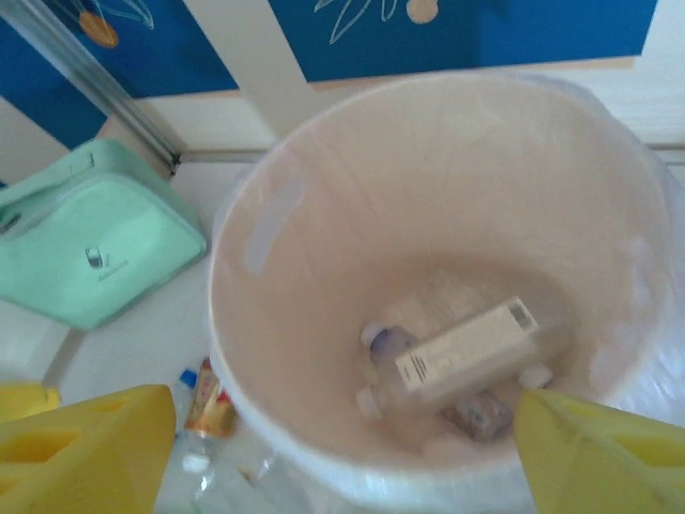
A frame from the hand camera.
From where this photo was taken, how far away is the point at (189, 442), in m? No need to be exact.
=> 0.54 m
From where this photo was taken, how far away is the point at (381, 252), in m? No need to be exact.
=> 0.45 m
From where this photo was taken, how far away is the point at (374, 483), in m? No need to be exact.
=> 0.18 m
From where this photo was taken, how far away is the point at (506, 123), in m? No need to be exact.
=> 0.30 m
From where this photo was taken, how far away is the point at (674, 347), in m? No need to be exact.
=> 0.17 m
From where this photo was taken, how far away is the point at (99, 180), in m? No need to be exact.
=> 0.52 m
